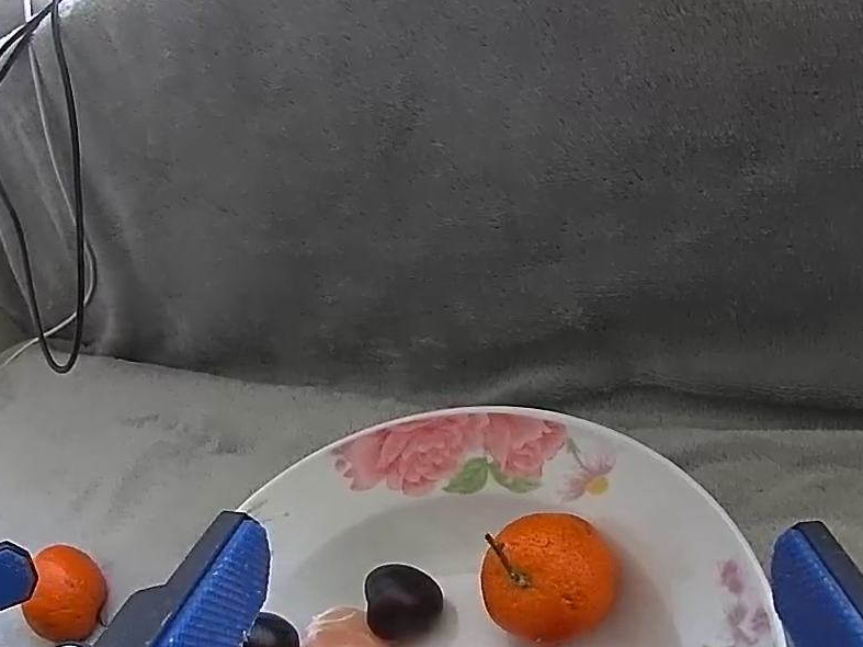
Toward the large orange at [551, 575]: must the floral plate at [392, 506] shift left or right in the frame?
right
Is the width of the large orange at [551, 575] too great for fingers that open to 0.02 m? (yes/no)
yes
